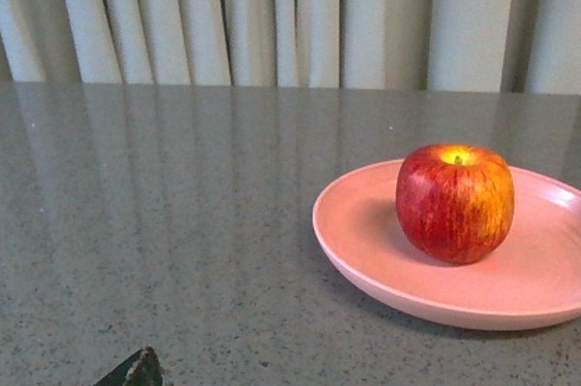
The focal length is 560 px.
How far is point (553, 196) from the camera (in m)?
0.391
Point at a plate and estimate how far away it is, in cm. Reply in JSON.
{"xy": [565, 274], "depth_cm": 33.2}
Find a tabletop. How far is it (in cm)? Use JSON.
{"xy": [170, 246], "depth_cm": 36.4}
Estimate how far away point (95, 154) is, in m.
0.506
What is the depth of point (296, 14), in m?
0.680
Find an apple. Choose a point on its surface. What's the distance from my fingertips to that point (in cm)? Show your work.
Where the fingertips would meet: pixel (383, 355), depth ≈ 10.2 cm
Apple: pixel (456, 204), depth ≈ 30.9 cm
Forward = object depth - fingertip depth = 30.9 - 10.2 = 20.7 cm
Right of the fingertips ≈ 5.9 cm
Down from the fingertips ≈ -4.0 cm
Total distance = √(forward² + right² + down²) = √(20.7² + 5.9² + (-4.0)²) = 21.9 cm
